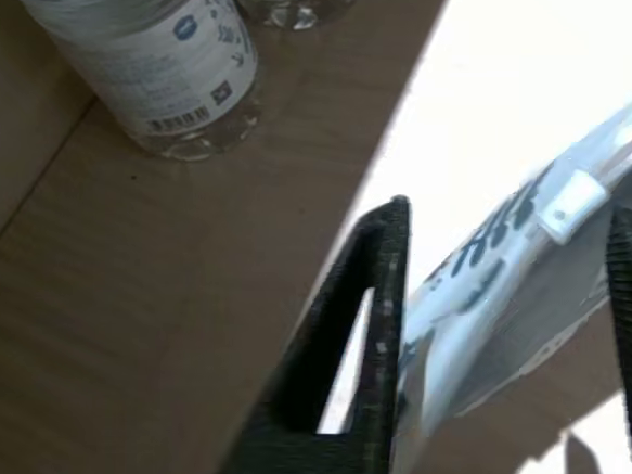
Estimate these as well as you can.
Which is the more distant of the point at column 511, row 448 and the point at column 175, row 263? Answer in a sentence. Between the point at column 511, row 448 and the point at column 175, row 263, the one lying at greater depth is the point at column 175, row 263.
Depth to the point at column 91, row 370, please. Answer in a sentence. The point at column 91, row 370 lies at roughly 29.7 cm from the camera.
How far off is the point at column 363, row 162 from whoever took this picture? Answer in a sentence. From where the picture was taken, the point at column 363, row 162 is about 31.5 cm away.
I'd like the distance from the camera to the point at column 243, row 63. Answer in a sentence. Looking through the camera, the point at column 243, row 63 is about 31.0 cm away.
Range to the point at column 283, row 215? Answer in a sentence. Relative to the camera, the point at column 283, row 215 sits at a depth of 31.2 cm.
